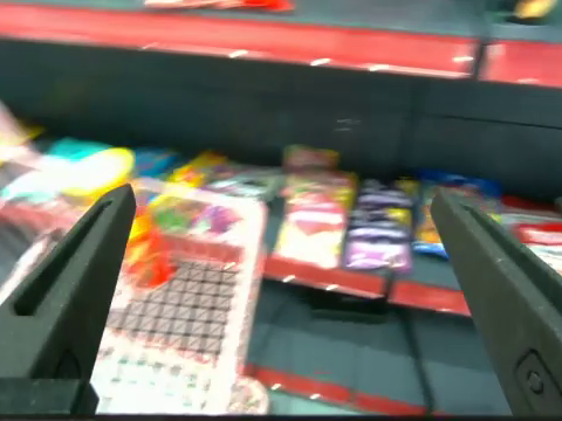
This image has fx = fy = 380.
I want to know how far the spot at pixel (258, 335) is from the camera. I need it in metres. About 1.040 metres.
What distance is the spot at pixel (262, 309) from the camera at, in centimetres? About 109.2 centimetres.
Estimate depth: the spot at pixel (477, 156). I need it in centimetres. 83.1 centimetres.
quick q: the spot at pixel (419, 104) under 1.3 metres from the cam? yes
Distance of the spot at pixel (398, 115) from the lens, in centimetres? Somewhere near 80.0 centimetres.
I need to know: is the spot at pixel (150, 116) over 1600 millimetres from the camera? no
